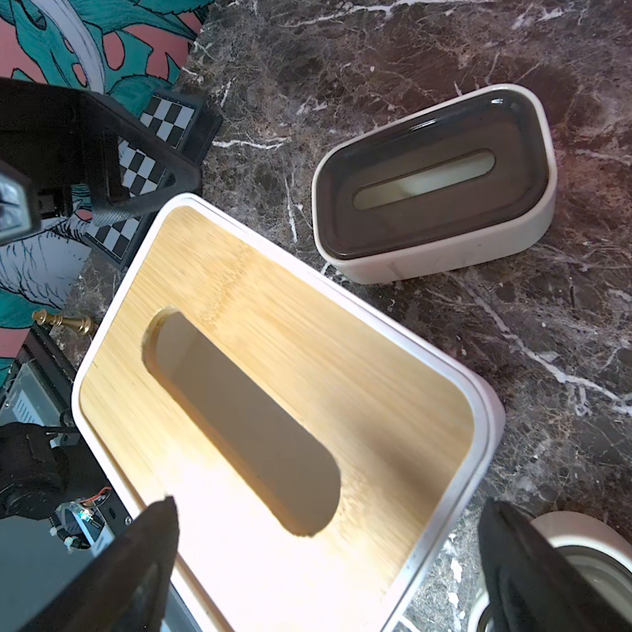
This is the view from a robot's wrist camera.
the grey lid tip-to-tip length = 19.0 centimetres
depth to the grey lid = 30.7 centimetres
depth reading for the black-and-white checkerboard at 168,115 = 55.5 centimetres
